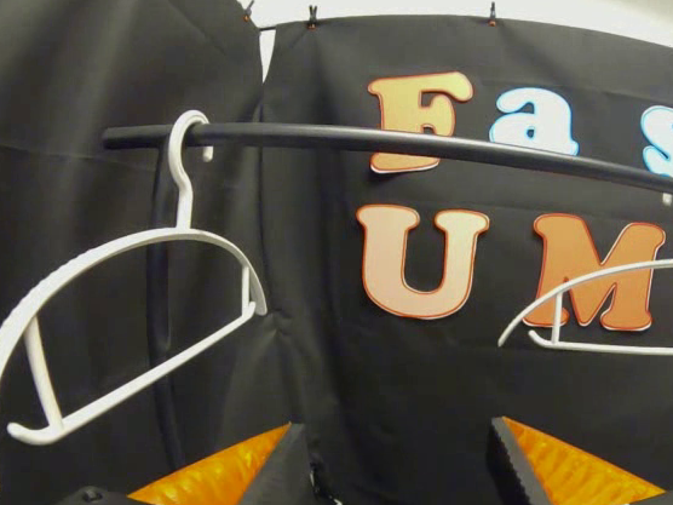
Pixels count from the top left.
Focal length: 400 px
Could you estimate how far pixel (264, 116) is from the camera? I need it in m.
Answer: Maybe 1.12 meters.
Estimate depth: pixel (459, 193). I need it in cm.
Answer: 98 centimeters or so.
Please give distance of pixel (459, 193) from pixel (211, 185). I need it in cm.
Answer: That's roughly 64 centimeters.
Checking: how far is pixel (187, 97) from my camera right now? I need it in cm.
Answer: Maybe 78 centimeters.
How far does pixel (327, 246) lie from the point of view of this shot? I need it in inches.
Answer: Somewhere near 45 inches.
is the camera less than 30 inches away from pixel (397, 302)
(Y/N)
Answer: N
